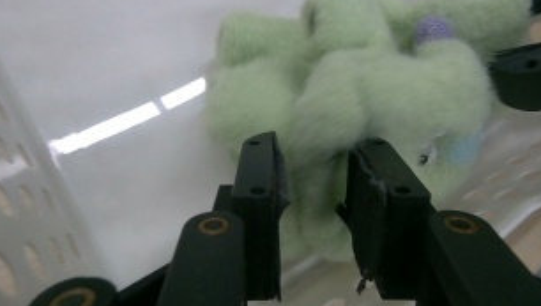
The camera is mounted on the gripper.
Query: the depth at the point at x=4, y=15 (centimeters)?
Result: Roughly 13.7 cm.
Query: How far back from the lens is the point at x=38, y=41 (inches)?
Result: Roughly 5.5 in.
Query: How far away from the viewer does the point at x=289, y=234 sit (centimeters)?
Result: Roughly 11.2 cm.
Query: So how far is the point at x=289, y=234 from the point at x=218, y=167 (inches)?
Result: Roughly 2.0 in.
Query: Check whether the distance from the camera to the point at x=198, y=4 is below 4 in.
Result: No.
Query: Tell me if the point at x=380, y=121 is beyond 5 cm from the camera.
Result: Yes.
